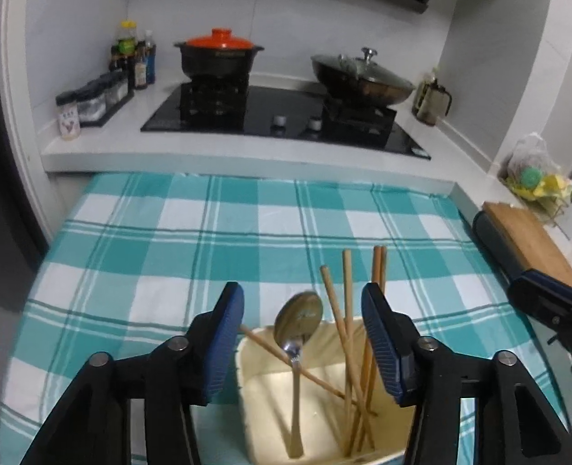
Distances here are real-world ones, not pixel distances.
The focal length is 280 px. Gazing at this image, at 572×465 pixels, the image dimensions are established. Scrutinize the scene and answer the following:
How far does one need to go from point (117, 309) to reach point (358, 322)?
30.1 centimetres

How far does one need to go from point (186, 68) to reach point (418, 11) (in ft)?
2.725

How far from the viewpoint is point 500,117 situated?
24.92 inches

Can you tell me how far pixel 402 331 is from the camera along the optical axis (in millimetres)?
88

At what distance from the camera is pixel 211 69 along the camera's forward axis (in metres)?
0.609

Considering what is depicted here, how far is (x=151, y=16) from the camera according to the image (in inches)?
27.28

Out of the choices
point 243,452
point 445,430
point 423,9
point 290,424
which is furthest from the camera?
point 423,9

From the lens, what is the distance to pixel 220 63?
0.598 metres

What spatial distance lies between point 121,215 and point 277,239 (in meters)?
0.281

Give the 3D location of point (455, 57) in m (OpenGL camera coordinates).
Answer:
(0.657, 0.676, -0.789)

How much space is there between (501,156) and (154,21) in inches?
49.89

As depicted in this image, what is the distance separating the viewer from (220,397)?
267 millimetres

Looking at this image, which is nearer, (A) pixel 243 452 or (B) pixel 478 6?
(A) pixel 243 452

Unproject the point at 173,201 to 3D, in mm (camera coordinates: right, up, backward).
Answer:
(-205, 55, -481)

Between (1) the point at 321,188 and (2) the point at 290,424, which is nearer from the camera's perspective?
(2) the point at 290,424

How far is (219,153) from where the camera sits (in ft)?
1.727

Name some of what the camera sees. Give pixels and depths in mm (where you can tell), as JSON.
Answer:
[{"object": "red-lidded pot", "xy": [217, 58], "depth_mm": 580}, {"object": "teal checked tablecloth", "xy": [167, 262], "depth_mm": 387}, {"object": "cream utensil holder", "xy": [267, 444], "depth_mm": 232}, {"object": "steel spoon", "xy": [298, 319]}, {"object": "wok", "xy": [362, 76], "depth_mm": 594}, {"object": "wooden cutting board", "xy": [530, 240], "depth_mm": 448}]

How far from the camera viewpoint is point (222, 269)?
0.398 m
